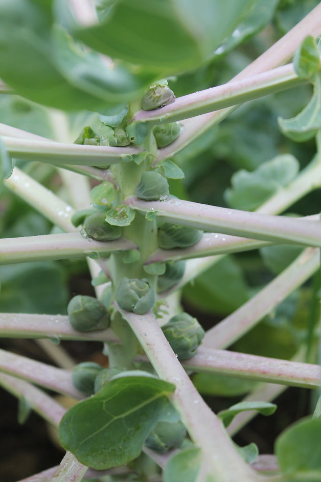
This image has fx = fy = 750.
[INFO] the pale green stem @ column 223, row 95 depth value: 376 millimeters
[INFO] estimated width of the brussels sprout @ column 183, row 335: 23 millimeters
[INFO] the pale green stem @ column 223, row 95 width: 11 millimeters
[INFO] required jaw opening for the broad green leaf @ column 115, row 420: 38 millimeters
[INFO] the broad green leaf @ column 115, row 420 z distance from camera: 398 millimeters
